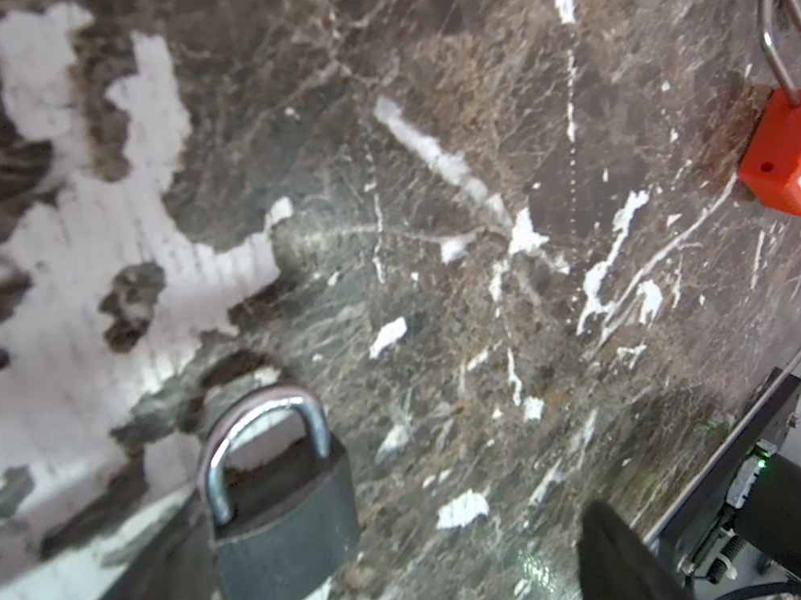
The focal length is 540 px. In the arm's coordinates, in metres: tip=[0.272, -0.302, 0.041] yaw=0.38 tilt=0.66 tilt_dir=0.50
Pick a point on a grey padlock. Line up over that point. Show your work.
Grey padlock: pixel (286, 514)
Where the gripper would land: (314, 451)
Error right in the image ≈ -0.008 m
Error up in the image ≈ -0.007 m
Image right, in the arm's axes = (cos(yaw), sin(yaw)) = (cos(0.38), sin(0.38)) = (0.929, 0.371)
Image up, in the arm's axes = (-sin(yaw), cos(yaw)) = (-0.371, 0.929)
Move = error right × image right + error up × image up = -0.008 × (0.929, 0.371) + (-0.007) × (-0.371, 0.929) = (-0.005, -0.009) m
Goal = tip + move = (0.272, -0.302) + (-0.005, -0.009) = (0.267, -0.311) m
Distance to move = √((-0.005)² + (-0.009)²) = 0.010 m
Lined up before the move (within 0.02 m)? 0.010 < 0.02, so yes
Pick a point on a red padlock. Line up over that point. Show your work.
Red padlock: pixel (798, 140)
Where the gripper would land: (314, 451)
Error right in the image ≈ 0.220 m
Error up in the image ≈ 0.030 m
Image right, in the arm's axes = (cos(yaw), sin(yaw)) = (cos(0.38), sin(0.38)) = (0.929, 0.371)
Image up, in the arm's axes = (-sin(yaw), cos(yaw)) = (-0.371, 0.929)
Move = error right × image right + error up × image up = 0.220 × (0.929, 0.371) + 0.030 × (-0.371, 0.929) = (0.193, 0.109) m
Goal = tip + move = (0.272, -0.302) + (0.193, 0.109) = (0.465, -0.193) m
Distance to move = √(0.193² + 0.109²) = 0.222 m
Lined up before the move (within 0.02 m)? 0.222 ≥ 0.02, so no
